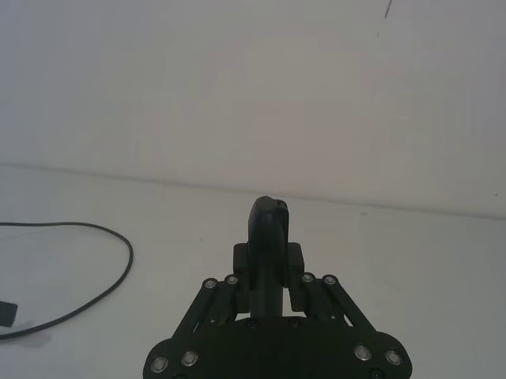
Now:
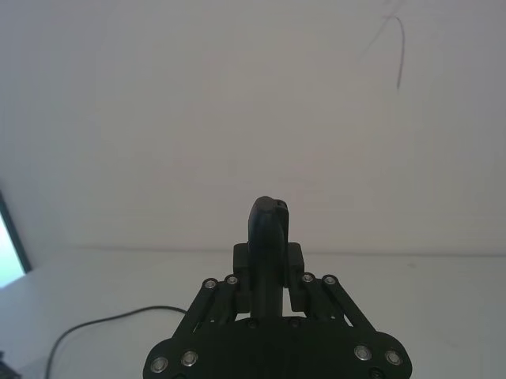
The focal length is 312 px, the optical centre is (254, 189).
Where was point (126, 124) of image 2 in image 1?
[80, 20]
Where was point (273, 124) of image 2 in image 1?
[254, 44]
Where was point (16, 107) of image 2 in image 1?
out of view
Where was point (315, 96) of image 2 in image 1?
[305, 16]
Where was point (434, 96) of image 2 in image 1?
[433, 34]
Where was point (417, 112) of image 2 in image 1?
[412, 51]
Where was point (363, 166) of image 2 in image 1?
[345, 106]
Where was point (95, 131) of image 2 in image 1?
[39, 23]
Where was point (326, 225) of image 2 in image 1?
[296, 168]
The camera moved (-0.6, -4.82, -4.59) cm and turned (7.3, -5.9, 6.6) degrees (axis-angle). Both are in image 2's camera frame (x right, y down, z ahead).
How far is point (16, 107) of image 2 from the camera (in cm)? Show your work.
Match in image 1: out of view, so can't triangulate
Depth by eye ≈ 61.7 cm
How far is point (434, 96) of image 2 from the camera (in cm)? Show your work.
Match in image 1: (433, 34)
Lens distortion: small
Corrected for the turn = (433, 34) rotated by (-7.3, 5.9, -6.6) degrees = (449, 52)
Parallax in y = 52 - 96 = -44 px
Pixels from centre = 52 - 189 = -137 px
Depth = (focal length · move down - pixels from centre · move ahead) / parallax = (312 · (-4.82) - (-137) · (-4.59)) / (-44) = (-1503.84 - 628.83) / (-44) = -2132.67 / (-44) = 48.5 cm
